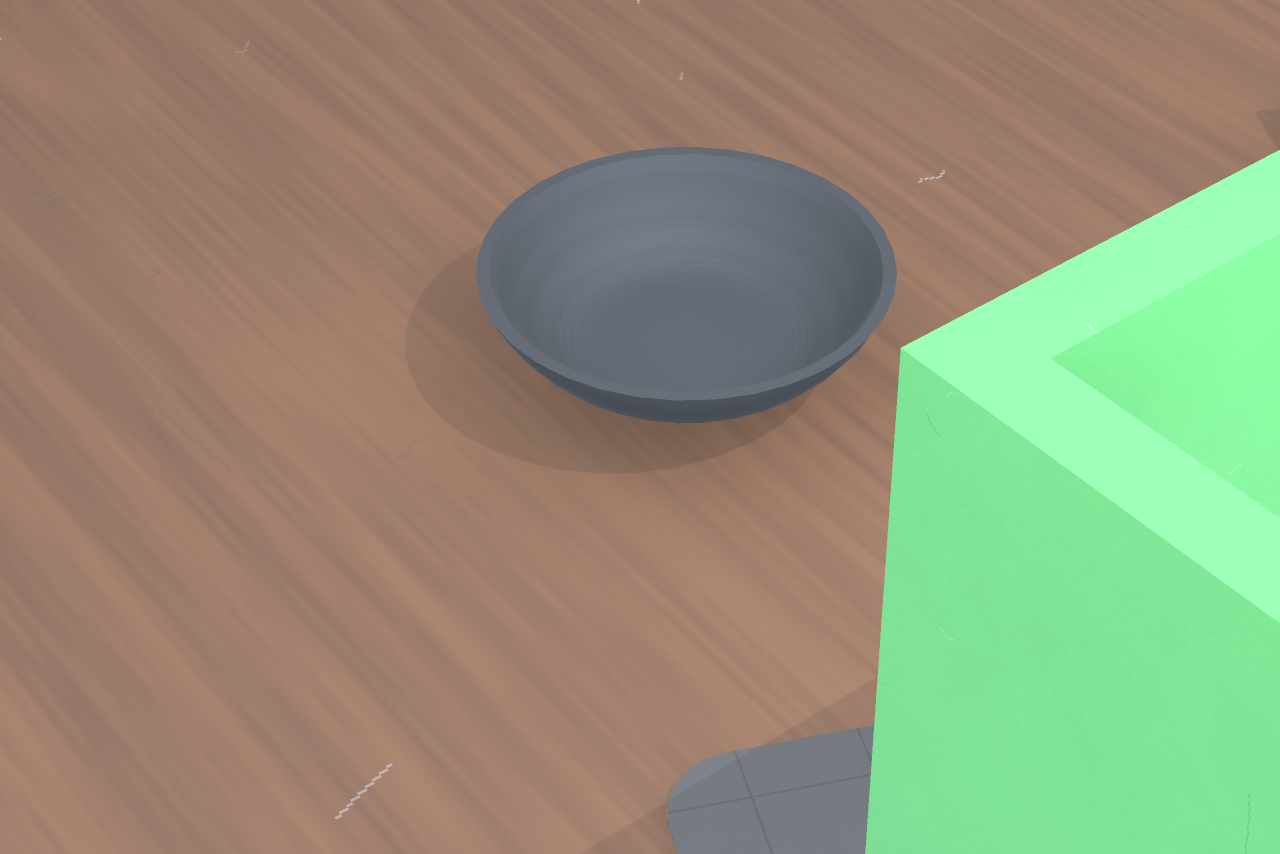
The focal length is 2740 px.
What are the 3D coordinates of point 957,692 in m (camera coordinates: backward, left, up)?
(-0.379, -0.044, -0.037)

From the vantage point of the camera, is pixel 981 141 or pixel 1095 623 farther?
pixel 981 141

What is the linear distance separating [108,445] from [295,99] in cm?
14.0

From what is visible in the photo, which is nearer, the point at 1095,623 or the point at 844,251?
the point at 1095,623

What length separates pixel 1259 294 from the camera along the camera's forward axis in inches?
14.94

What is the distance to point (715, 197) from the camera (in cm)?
64.8

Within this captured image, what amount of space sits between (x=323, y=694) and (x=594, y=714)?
54 millimetres

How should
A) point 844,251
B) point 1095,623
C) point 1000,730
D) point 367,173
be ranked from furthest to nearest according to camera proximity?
point 367,173, point 844,251, point 1000,730, point 1095,623

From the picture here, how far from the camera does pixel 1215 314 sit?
14.75 inches

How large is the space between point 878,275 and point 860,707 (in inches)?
4.49

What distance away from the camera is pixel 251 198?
67.7cm

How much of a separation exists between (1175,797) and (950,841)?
0.06 m

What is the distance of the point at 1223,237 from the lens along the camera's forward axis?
1.226 ft

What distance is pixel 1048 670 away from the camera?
359 millimetres

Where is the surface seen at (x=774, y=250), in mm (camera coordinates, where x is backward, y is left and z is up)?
(-642, -32, 41)

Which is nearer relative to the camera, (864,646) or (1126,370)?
(1126,370)

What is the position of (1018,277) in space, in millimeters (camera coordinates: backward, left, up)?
(-650, -90, 35)

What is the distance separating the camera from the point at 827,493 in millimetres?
592

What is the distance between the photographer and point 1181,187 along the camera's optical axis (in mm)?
678

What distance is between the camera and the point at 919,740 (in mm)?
393

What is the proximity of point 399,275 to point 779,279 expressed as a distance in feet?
0.30

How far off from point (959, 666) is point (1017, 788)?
0.02 meters

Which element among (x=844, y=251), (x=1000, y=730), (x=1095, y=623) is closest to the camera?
(x=1095, y=623)
